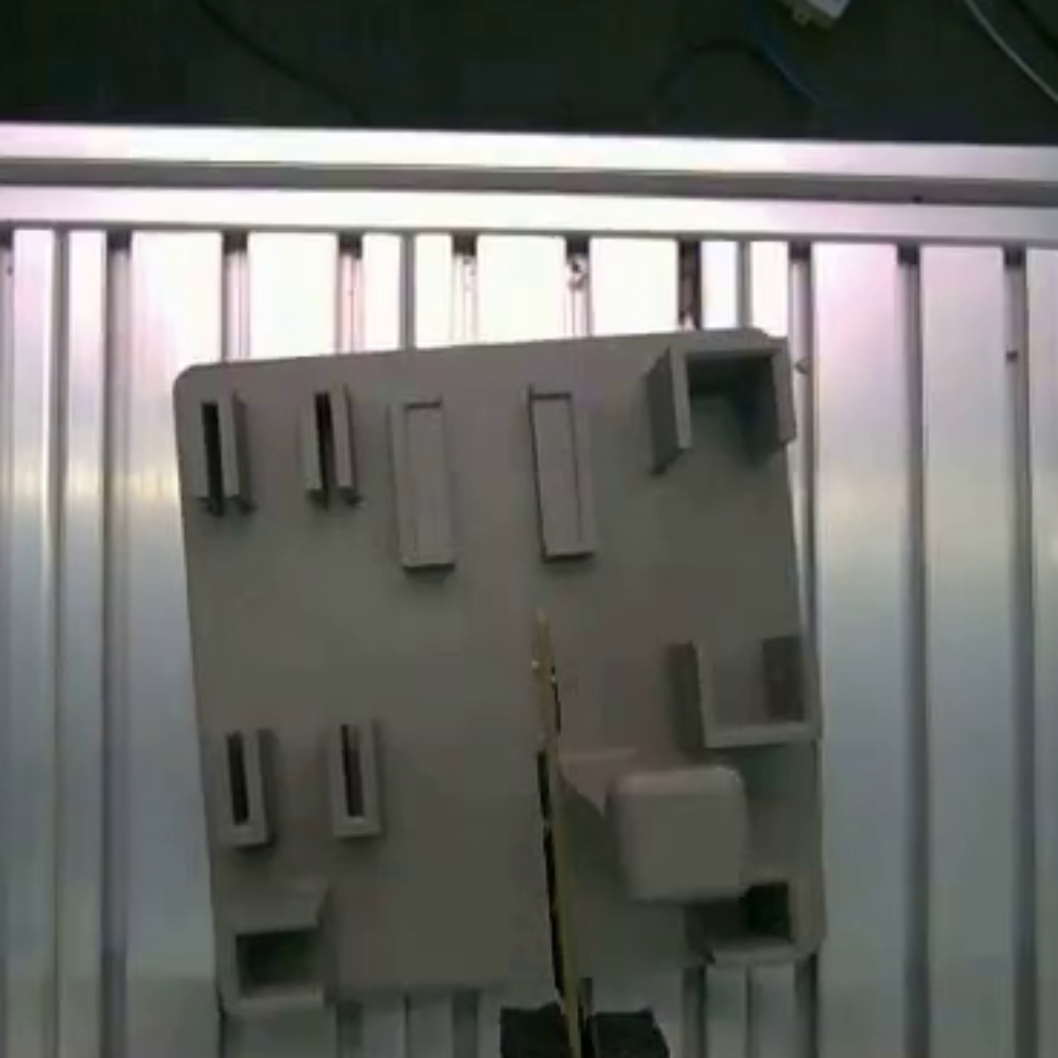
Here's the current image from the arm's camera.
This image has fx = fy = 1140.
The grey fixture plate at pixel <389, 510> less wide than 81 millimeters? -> No
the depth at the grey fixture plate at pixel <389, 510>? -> 385 millimeters
